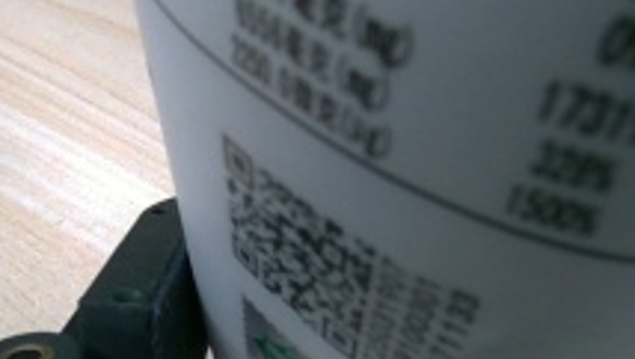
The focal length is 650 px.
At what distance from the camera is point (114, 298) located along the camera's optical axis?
2.80 inches

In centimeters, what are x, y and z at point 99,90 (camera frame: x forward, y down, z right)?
(16.8, -2.3, -5.7)

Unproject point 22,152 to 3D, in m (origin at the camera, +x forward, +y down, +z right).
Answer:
(0.152, -0.006, -0.070)

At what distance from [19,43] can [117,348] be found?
0.137 meters

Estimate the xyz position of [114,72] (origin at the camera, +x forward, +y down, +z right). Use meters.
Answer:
(0.173, -0.028, -0.054)

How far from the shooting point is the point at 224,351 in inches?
2.99

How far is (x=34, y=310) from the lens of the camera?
125 millimetres

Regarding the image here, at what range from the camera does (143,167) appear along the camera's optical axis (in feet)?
0.495

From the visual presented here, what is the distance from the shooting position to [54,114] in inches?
6.35

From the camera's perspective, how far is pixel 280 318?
6.2 centimetres

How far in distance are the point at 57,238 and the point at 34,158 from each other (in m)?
0.025

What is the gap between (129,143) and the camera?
0.512ft

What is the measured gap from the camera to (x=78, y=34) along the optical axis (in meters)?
0.184

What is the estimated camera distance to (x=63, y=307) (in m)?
0.126
